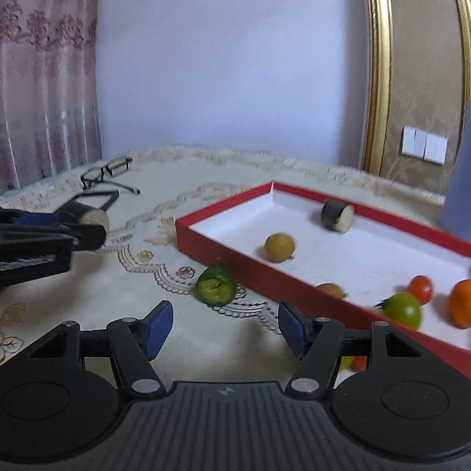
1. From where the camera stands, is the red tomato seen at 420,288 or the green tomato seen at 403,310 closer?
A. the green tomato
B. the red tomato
A
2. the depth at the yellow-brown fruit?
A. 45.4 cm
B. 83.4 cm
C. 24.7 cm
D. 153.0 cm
C
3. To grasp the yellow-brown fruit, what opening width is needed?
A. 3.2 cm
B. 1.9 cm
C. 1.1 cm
A
